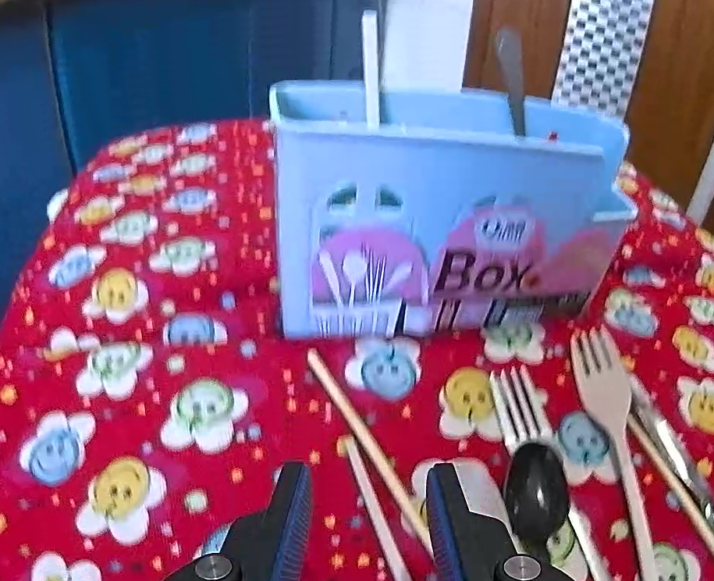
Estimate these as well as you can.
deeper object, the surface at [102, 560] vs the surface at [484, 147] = surface at [484, 147]
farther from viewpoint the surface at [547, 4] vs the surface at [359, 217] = surface at [547, 4]
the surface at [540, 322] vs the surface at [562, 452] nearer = surface at [562, 452]
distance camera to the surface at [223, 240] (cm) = 30.3
